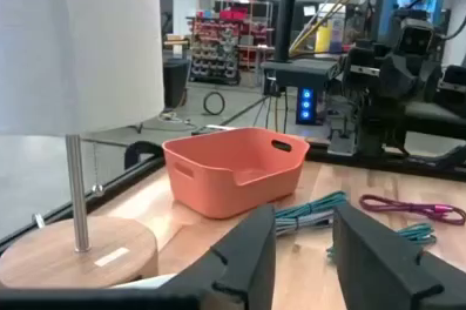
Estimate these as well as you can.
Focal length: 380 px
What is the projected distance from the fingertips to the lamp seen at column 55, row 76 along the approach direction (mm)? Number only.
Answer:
147
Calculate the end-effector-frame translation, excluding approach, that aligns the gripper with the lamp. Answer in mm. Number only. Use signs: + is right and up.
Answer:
(-148, 18)
